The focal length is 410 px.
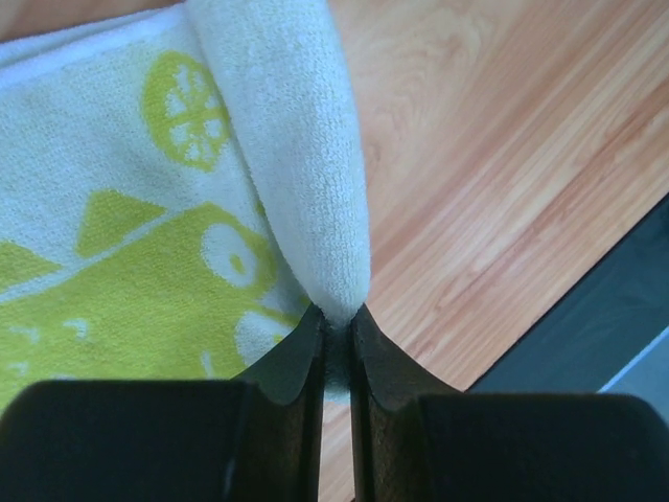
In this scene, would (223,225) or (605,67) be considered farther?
(605,67)

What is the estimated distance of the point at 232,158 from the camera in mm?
131

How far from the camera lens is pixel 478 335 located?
0.239 meters

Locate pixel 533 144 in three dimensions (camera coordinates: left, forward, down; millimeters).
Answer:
(-89, 188, -51)

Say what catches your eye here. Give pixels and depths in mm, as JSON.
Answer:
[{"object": "white underside", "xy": [303, 156], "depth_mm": 114}]

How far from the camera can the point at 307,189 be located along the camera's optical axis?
0.377ft

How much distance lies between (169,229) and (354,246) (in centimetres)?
6.3

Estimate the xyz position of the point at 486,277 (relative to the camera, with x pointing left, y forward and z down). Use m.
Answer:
(-0.078, 0.219, 0.013)

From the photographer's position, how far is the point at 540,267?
0.231 metres

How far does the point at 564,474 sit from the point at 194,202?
12.7cm

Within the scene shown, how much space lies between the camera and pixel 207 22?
0.367 feet

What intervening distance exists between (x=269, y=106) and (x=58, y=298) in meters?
0.094

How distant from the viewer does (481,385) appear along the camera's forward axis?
26.2 centimetres

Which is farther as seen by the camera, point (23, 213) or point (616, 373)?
point (616, 373)

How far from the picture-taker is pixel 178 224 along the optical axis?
0.135 metres

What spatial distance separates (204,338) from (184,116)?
79mm

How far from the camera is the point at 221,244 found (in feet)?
0.463

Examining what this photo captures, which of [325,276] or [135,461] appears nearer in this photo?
[135,461]
